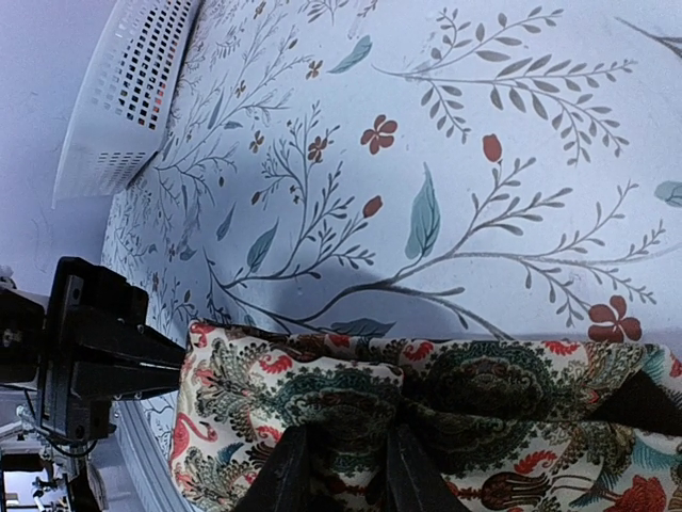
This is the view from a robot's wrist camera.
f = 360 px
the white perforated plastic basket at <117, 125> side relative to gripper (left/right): left
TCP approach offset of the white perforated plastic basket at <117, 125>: 0.248 m
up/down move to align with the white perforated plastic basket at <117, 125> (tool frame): up by 0.076 m
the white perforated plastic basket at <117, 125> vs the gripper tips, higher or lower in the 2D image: higher
